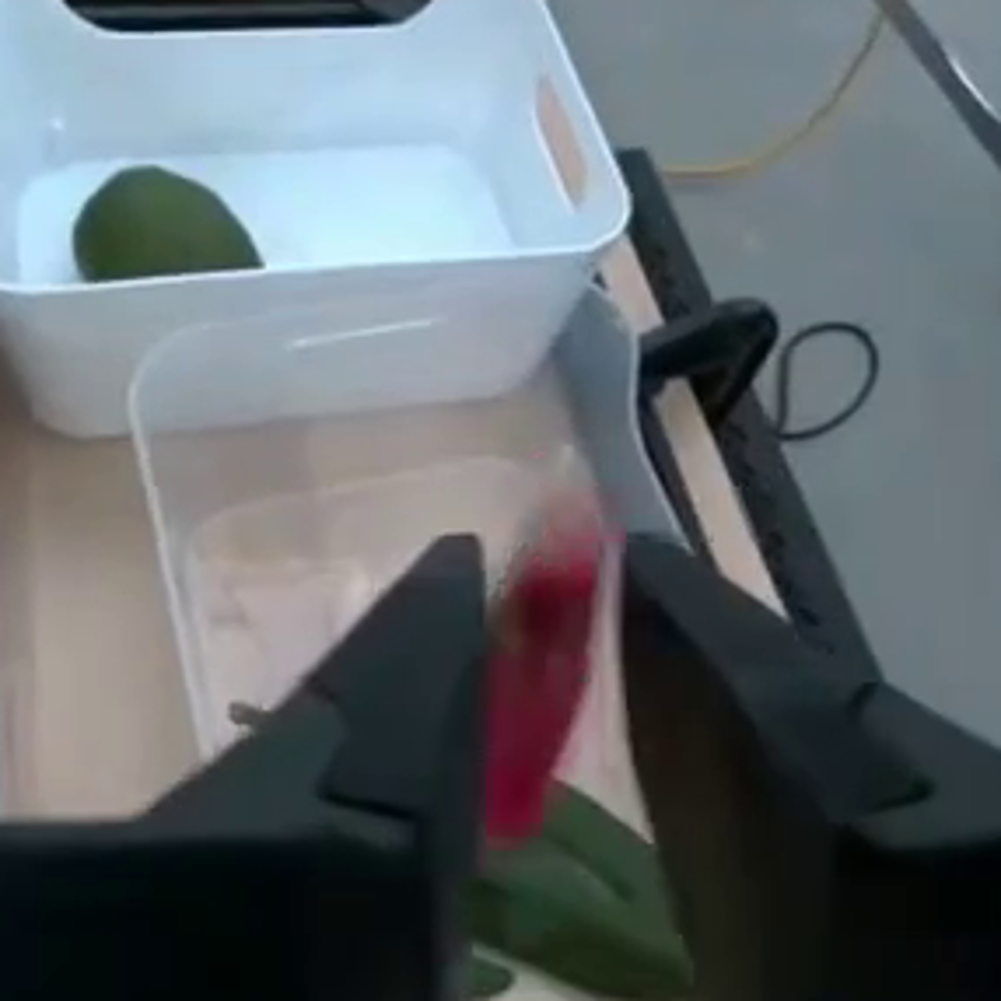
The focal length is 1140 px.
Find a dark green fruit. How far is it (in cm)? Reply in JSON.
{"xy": [169, 222], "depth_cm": 35.5}
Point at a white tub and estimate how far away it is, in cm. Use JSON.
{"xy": [295, 285], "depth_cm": 31.5}
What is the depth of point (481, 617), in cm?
8.6
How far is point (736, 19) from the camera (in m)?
2.128
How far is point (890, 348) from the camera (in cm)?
165.9
